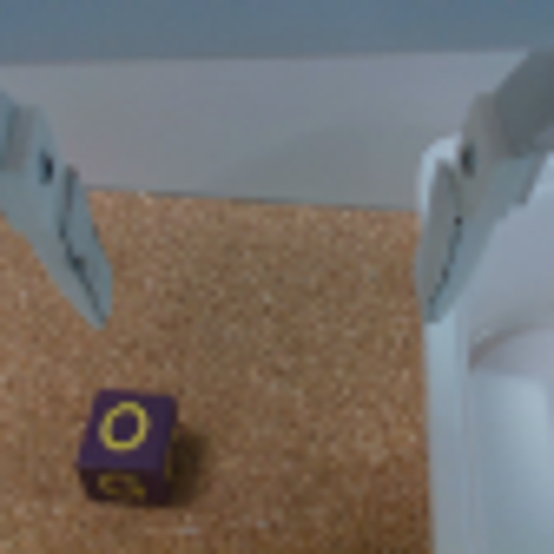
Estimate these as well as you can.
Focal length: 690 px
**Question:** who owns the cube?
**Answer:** Can't tell from the photo.

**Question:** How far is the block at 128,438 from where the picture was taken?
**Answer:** roughly 28.7 cm

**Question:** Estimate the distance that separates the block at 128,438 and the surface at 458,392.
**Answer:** roughly 13.9 cm

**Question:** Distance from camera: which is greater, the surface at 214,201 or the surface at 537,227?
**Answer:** the surface at 214,201

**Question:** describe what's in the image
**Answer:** Two gray gripper jaws are open above a speckled brown surface with a purple cube marked in yellow, and a white plastic-looking object sits on the right.

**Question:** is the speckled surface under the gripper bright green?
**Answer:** No, the speckled surface is brown.

